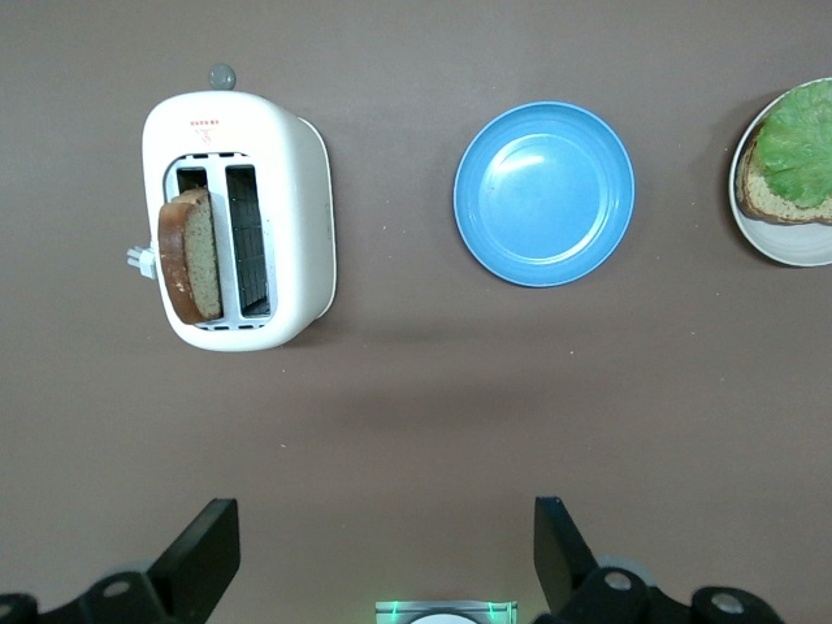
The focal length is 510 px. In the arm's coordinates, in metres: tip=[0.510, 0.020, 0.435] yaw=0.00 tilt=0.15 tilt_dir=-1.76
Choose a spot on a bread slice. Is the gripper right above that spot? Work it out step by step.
Bread slice: pixel (186, 221)
Going straight down, the gripper lands at: (421, 282)
Error right in the picture ≈ -0.172 m
Error up in the picture ≈ 0.085 m
Picture right, in the arm's axes = (cos(yaw), sin(yaw)) = (cos(0.00), sin(0.00)) = (1.000, 0.000)
Picture up, in the arm's axes = (-sin(yaw), cos(yaw)) = (0.000, 1.000)
Move = error right · picture right + error up · picture up = -0.172 · (1.000, 0.000) + 0.085 · (0.000, 1.000) = (-0.172, 0.085) m
Goal = tip + move = (0.510, 0.020) + (-0.172, 0.085) = (0.338, 0.105) m
Distance to move = √((-0.172)² + 0.085²) = 0.192 m
Lined up (within 0.02 m)? 0.192 ≥ 0.02, so no
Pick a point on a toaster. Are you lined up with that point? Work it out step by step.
Toaster: pixel (229, 143)
Going straight down, the gripper lands at: (421, 282)
Error right in the picture ≈ -0.149 m
Error up in the picture ≈ 0.145 m
Picture right, in the arm's axes = (cos(yaw), sin(yaw)) = (cos(0.00), sin(0.00)) = (1.000, 0.000)
Picture up, in the arm's axes = (-sin(yaw), cos(yaw)) = (0.000, 1.000)
Move = error right · picture right + error up · picture up = -0.149 · (1.000, 0.000) + 0.145 · (0.000, 1.000) = (-0.149, 0.145) m
Goal = tip + move = (0.510, 0.020) + (-0.149, 0.145) = (0.361, 0.165) m
Distance to move = √((-0.149)² + 0.145²) = 0.208 m
Lined up (within 0.02 m)? 0.208 ≥ 0.02, so no
